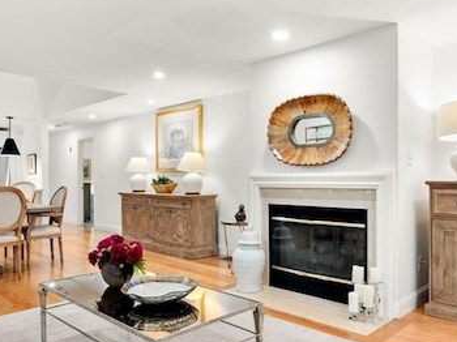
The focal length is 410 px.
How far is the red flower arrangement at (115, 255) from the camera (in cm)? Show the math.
Edge pixels: (88, 252), (143, 268)
Real span ≈ 31.6 cm
Span in the image = √((143 − 88)² + (268 − 252)²) = 57 px
Distance = focal length × real span / span in the image = 410 × 31.6 / 57 = 227.3 cm
